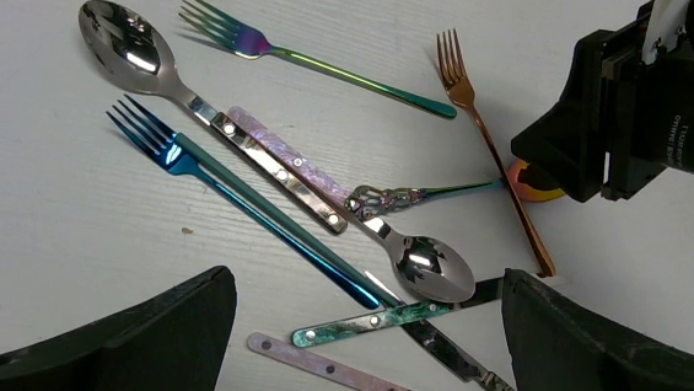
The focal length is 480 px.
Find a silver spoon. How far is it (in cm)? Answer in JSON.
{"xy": [127, 46], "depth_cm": 29.1}
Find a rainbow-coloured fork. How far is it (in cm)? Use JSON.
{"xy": [238, 37], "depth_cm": 33.7}
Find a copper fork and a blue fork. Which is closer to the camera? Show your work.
Copper fork: pixel (457, 84), depth ≈ 38.8 cm
Blue fork: pixel (143, 127), depth ≈ 30.8 cm
Compare the depths: 30.8 < 38.8
Closer: blue fork
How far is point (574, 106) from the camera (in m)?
0.281
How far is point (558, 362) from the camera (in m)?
0.100
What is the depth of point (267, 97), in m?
0.340
